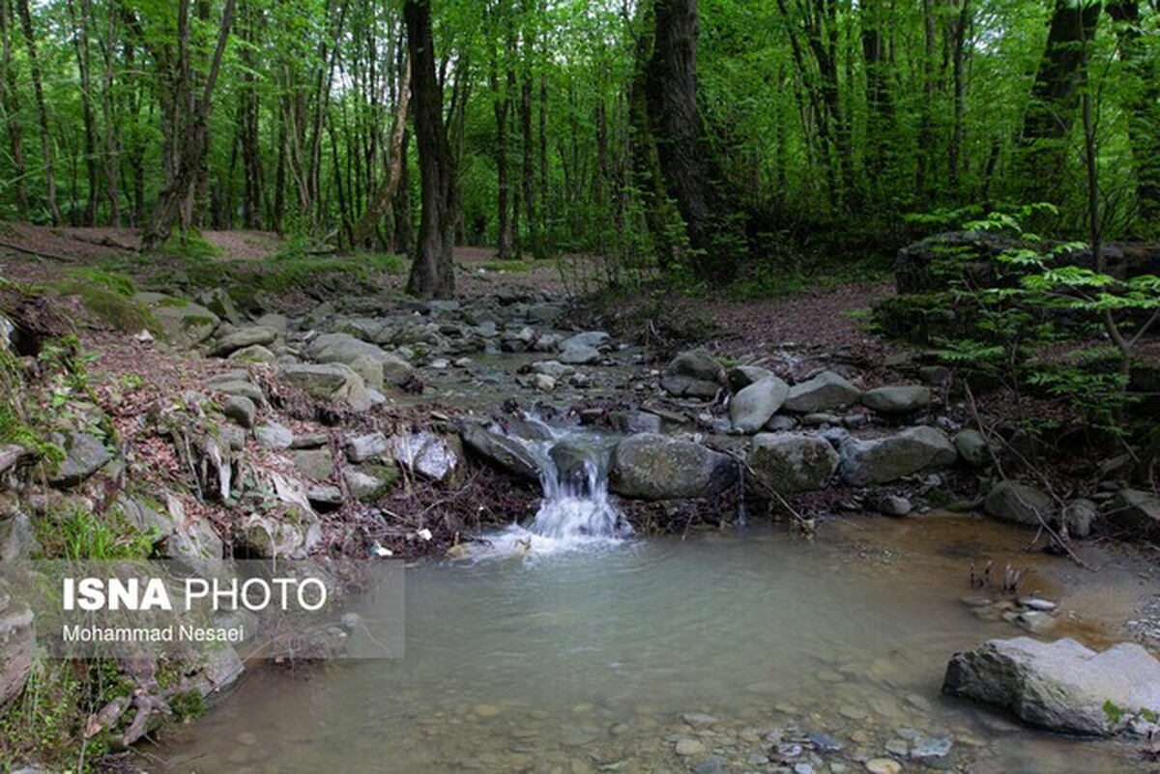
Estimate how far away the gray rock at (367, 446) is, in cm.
571.5
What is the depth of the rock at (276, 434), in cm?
525.8
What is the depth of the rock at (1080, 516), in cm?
536.3
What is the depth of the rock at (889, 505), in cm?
598.8
